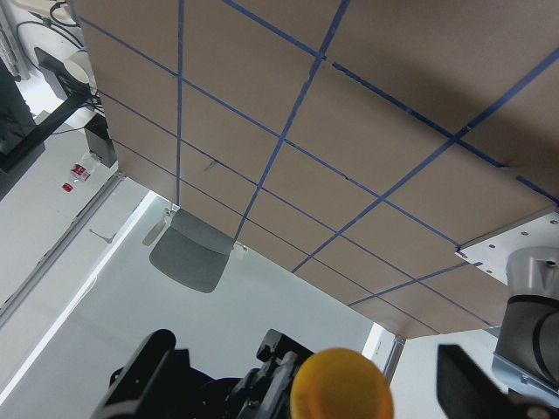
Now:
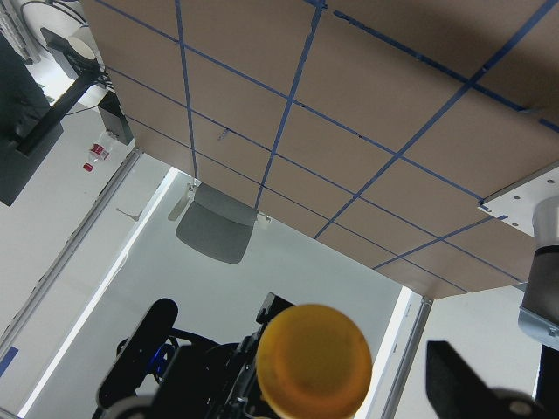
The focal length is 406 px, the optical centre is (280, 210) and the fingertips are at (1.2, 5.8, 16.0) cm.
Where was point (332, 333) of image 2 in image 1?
[359, 376]
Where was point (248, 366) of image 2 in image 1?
[251, 402]
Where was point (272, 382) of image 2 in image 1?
out of view
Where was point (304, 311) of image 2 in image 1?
[333, 354]
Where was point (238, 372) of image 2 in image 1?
[239, 408]
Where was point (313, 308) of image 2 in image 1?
[340, 352]
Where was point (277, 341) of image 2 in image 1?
[311, 382]
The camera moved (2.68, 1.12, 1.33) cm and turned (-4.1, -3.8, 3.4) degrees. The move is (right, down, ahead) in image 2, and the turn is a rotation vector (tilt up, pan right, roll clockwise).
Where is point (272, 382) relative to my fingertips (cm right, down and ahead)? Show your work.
Same point in image 1: out of view, so can't triangulate
Depth by eye: about 15.7 cm
Right of the camera = (x - centre x) * depth / focal length = (272 - 280) * 15.7 / 406 = -0.3 cm
Down from the camera = (y - centre y) * depth / focal length = (382 - 210) * 15.7 / 406 = 6.7 cm
From the fingertips = (right, down, depth) - fingertips = (-0.3, 6.7, 15.7) - (1.2, 5.8, 16.0) = (-1.5, 0.9, -0.3) cm
Would the fingertips close on that exact spot? yes
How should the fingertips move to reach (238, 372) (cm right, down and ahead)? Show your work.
Same point in image 1: (239, 408)
Lens distortion: small
Without the rotation = (239, 408) rotated by (4.1, 3.8, -3.4) degrees = (277, 374)
Disparity in x = 277 - 238 = 39 px
Pixels from centre = 277 - 280 = -3 px
Depth = (focal length * move right - pixels from centre * move ahead) / disparity = (406 * 2.68 - (-3) * 1.33) / 39 = (1088.08 - (-3.99)) / 39 = 1092.07 / 39 = 28.0 cm
Right of the camera = (x - centre x) * depth / focal length = (238 - 280) * 28.0 / 406 = -2.9 cm
Down from the camera = (y - centre y) * depth / focal length = (372 - 210) * 28.0 / 406 = 11.2 cm
From the fingertips = (right, down, depth) - fingertips = (-2.9, 11.2, 28.0) - (1.2, 5.8, 16.0) = (-4.1, 5.4, 12.0) cm
Would the fingertips close on that exact spot? no
